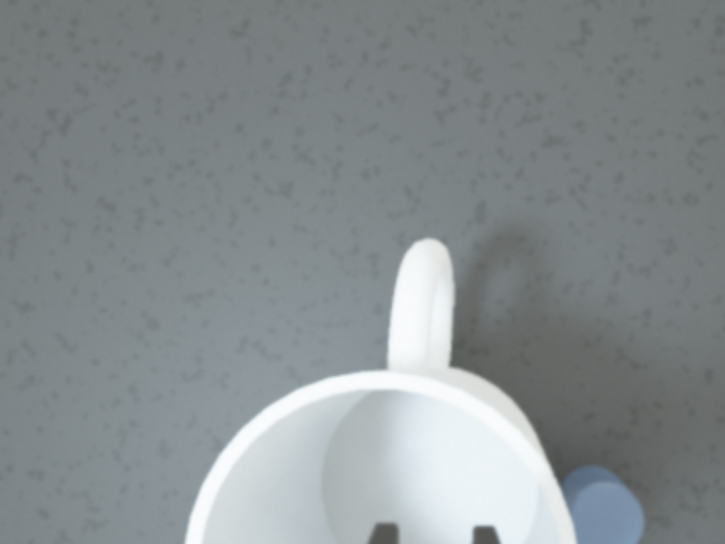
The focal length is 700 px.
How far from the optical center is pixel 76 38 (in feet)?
0.975

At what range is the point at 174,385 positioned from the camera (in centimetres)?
27.2

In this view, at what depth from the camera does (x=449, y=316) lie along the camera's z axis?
0.225 metres

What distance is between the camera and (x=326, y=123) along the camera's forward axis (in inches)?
10.74

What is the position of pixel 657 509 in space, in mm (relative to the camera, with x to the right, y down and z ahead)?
(104, 84, 232)

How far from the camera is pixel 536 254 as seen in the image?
25.1cm

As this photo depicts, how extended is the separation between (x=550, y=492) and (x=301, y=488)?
0.357 feet

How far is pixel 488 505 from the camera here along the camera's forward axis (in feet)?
0.786

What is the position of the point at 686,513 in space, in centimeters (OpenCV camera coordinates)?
(11.4, 8.5, 22.9)

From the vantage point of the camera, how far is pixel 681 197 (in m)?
0.243

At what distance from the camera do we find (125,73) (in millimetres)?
291
